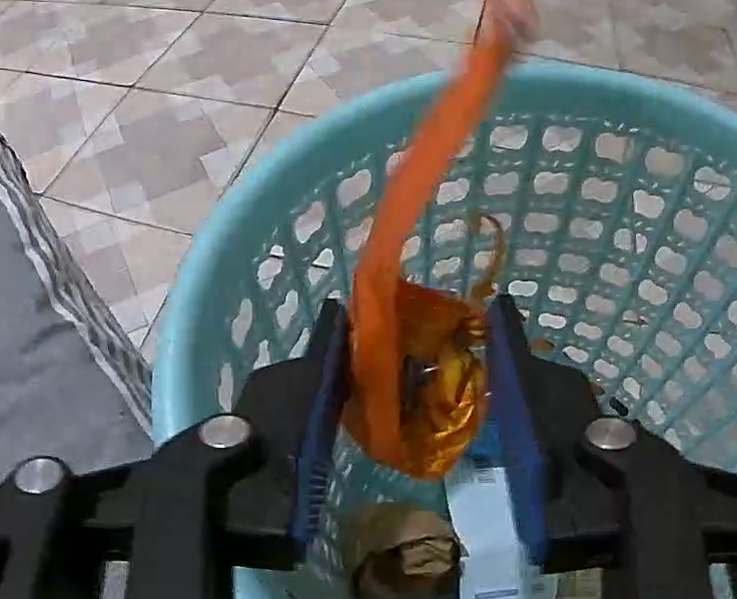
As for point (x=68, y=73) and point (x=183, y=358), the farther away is point (x=68, y=73).
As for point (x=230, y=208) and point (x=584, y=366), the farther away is point (x=584, y=366).
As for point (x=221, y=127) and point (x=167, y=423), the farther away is point (x=221, y=127).
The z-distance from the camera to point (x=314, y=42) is 45.3in.
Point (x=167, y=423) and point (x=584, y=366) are 10.3in apart.
